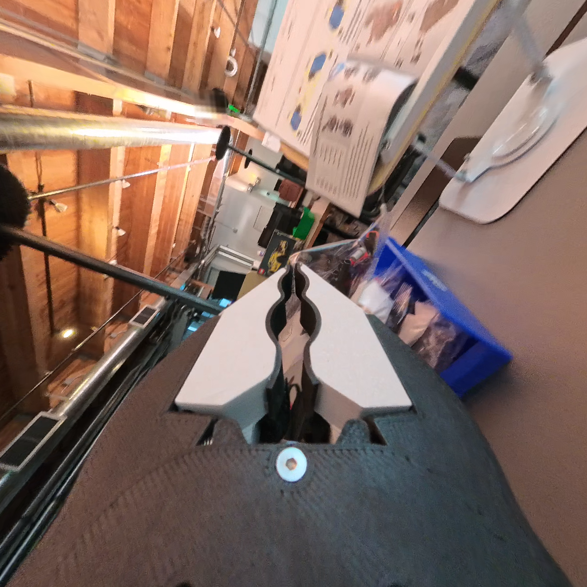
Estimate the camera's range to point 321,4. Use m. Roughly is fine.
Roughly 0.4 meters.
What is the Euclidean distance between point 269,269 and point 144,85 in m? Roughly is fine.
Roughly 2.8 meters.
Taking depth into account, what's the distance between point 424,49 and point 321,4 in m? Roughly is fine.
Roughly 0.2 meters.
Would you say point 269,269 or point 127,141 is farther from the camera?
Point 127,141.
